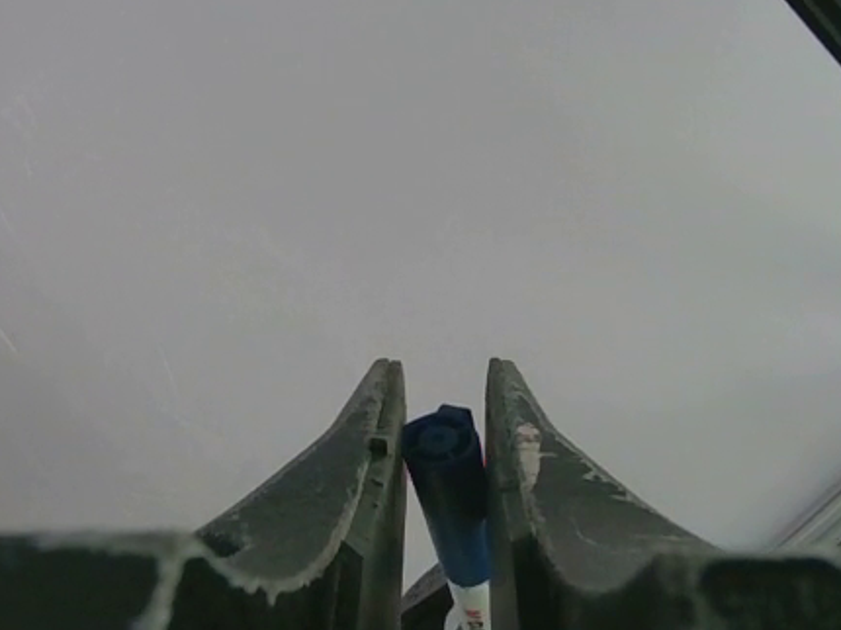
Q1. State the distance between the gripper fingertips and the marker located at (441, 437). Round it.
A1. 2cm.

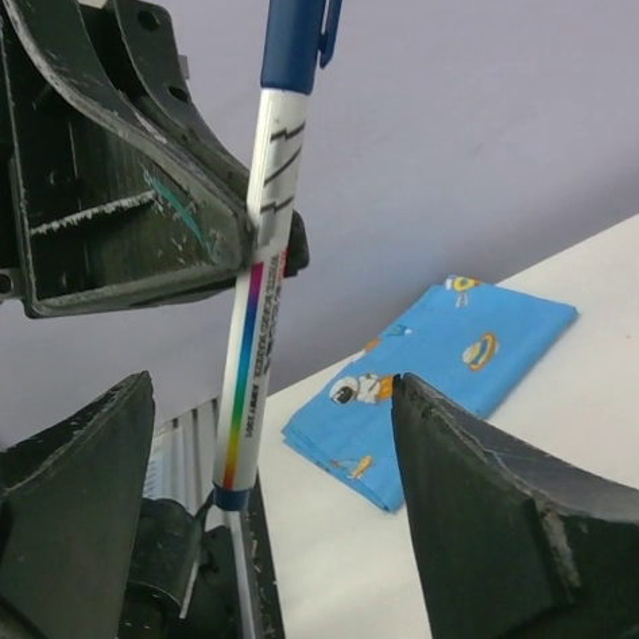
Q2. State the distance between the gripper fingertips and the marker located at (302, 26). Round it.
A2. 8cm.

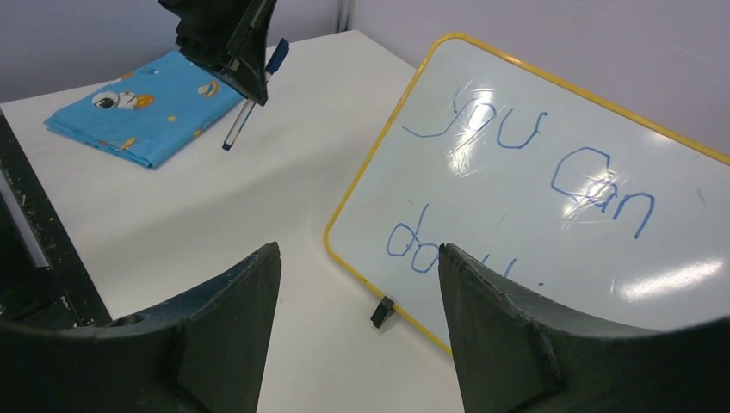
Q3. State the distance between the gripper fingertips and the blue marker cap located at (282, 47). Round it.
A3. 34cm.

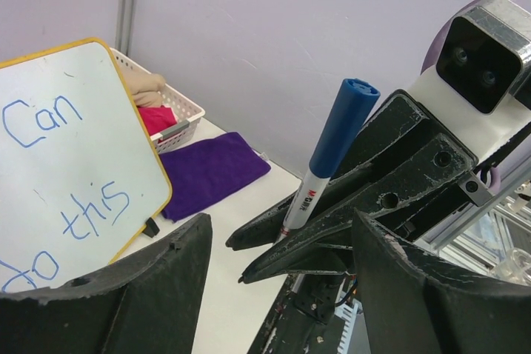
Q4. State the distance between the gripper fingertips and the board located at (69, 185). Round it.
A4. 37cm.

